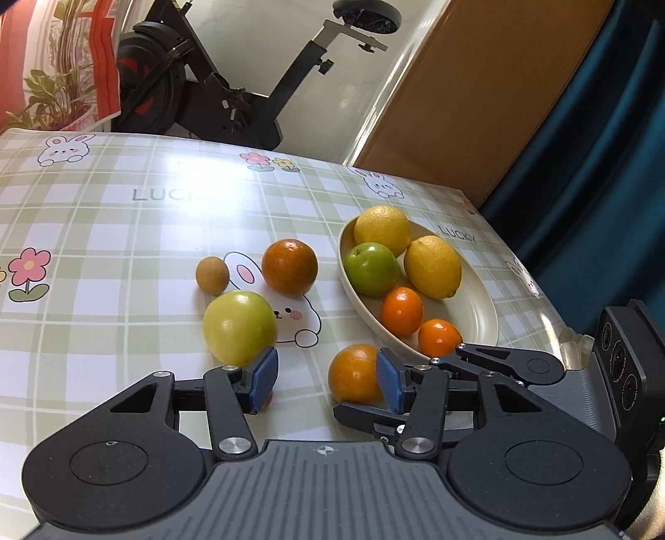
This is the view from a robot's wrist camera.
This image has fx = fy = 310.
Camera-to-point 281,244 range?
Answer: ~9.0 inches
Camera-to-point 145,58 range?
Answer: ~28.2 inches
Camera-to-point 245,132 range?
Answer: ~36.8 inches
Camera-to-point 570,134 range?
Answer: ~18.3 inches
